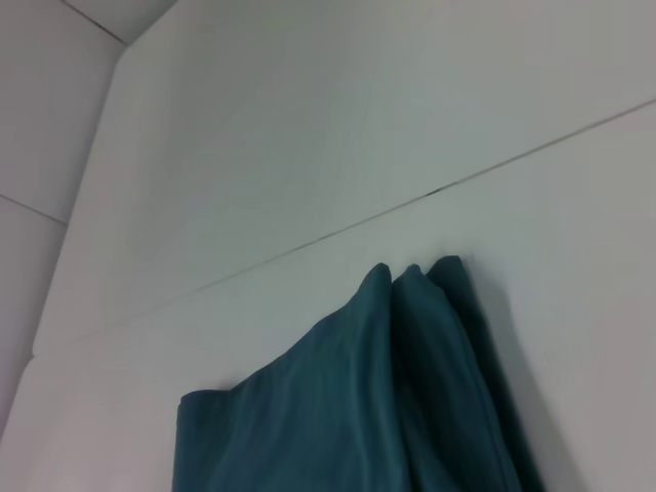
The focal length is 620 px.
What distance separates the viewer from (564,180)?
37.5 cm

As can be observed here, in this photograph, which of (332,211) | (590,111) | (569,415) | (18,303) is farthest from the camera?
(18,303)

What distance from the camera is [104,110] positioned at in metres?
1.105

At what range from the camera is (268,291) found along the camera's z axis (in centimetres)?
54.3

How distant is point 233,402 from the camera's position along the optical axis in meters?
0.493

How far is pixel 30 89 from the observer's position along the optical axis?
39.63 inches

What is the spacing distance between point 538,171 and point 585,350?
12.1 centimetres

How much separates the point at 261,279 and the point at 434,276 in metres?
0.200

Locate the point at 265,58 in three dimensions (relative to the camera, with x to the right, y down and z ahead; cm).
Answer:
(-8.0, -22.3, 73.4)

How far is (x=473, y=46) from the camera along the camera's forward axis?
0.483 m

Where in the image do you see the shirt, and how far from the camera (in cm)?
[369,401], 34.8 cm

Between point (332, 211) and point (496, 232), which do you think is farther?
point (332, 211)

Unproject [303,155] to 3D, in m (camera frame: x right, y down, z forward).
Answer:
(-0.029, -0.089, 0.590)

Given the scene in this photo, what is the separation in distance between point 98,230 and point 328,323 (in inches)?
22.38

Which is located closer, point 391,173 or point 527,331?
point 527,331

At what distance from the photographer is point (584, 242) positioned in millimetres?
348

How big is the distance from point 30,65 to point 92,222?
30.7cm

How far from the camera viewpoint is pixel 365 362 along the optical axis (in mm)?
363

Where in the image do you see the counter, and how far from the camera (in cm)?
(306, 122), 61.2 cm
